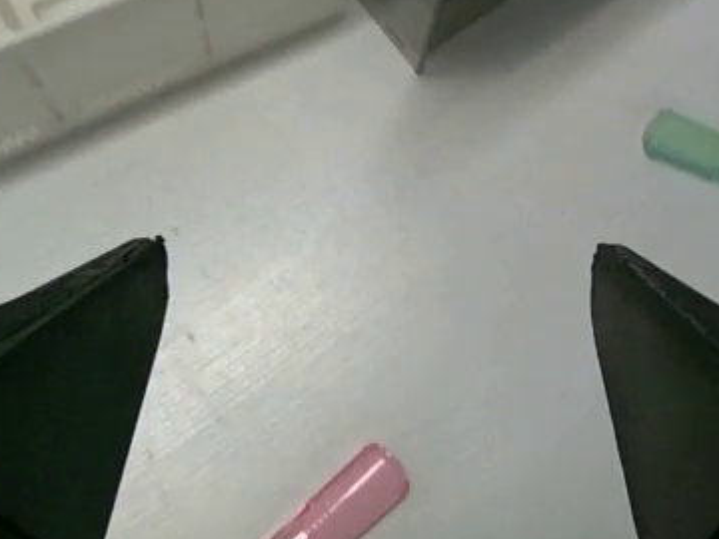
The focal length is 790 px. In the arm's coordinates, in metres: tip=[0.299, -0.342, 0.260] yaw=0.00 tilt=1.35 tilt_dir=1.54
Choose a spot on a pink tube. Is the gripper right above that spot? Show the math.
Pink tube: pixel (370, 484)
Going straight down, the gripper lands at: (328, 437)
Error right in the image ≈ 0.019 m
Error up in the image ≈ -0.020 m
Image right, in the arm's axes = (cos(yaw), sin(yaw)) = (cos(0.00), sin(0.00)) = (1.000, 0.000)
Image up, in the arm's axes = (-sin(yaw), cos(yaw)) = (0.000, 1.000)
Move = error right × image right + error up × image up = 0.019 × (1.000, 0.000) + (-0.020) × (0.000, 1.000) = (0.019, -0.020) m
New position = tip + move = (0.299, -0.342) + (0.019, -0.020) = (0.318, -0.362) m
Distance to move = √(0.019² + (-0.020)²) = 0.028 m
Lined up (within 0.02 m)? 0.028 ≥ 0.02, so no
